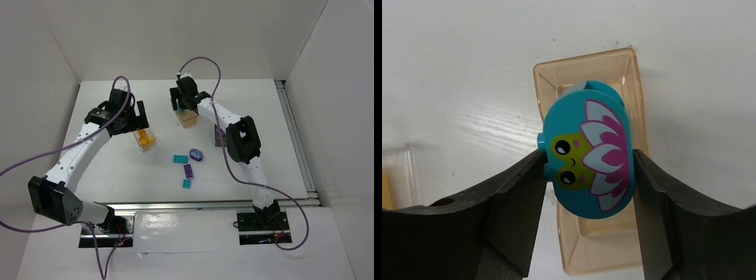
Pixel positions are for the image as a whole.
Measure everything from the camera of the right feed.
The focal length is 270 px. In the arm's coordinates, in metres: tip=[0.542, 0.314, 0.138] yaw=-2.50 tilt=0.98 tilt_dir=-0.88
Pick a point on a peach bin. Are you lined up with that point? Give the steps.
Peach bin: pixel (599, 245)
Where the gripper would land if it went straight down: (588, 154)
Offset right in the picture ≈ -0.001 m
Offset up in the picture ≈ -0.083 m
Picture right, in the arm's axes = (cos(yaw), sin(yaw)) = (cos(-2.50), sin(-2.50)) = (-0.801, -0.598)
Picture up, in the arm's axes = (-sin(yaw), cos(yaw)) = (0.598, -0.801)
Move = offset right × picture right + offset up × picture up = -0.001 × (-0.801, -0.598) + (-0.083) × (0.598, -0.801) = (-0.049, 0.067) m
New position = tip + move = (0.542, 0.314) + (-0.049, 0.067) = (0.493, 0.381) m
Distance to move = √((-0.049)² + 0.067²) = 0.083 m
Lined up (within 0.02 m)? 0.083 ≥ 0.02, so no
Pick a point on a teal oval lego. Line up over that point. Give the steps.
Teal oval lego: pixel (587, 177)
Where the gripper would land if it went straight down: (588, 154)
Offset right in the picture ≈ 0.004 m
Offset up in the picture ≈ -0.010 m
Picture right, in the arm's axes = (cos(yaw), sin(yaw)) = (cos(-2.50), sin(-2.50)) = (-0.801, -0.598)
Picture up, in the arm's axes = (-sin(yaw), cos(yaw)) = (0.598, -0.801)
Move = offset right × picture right + offset up × picture up = 0.004 × (-0.801, -0.598) + (-0.010) × (0.598, -0.801) = (-0.009, 0.006) m
New position = tip + move = (0.542, 0.314) + (-0.009, 0.006) = (0.533, 0.320) m
Distance to move = √((-0.009)² + 0.006²) = 0.011 m
Already lined up (within 0.02 m)? 0.011 < 0.02, so yes
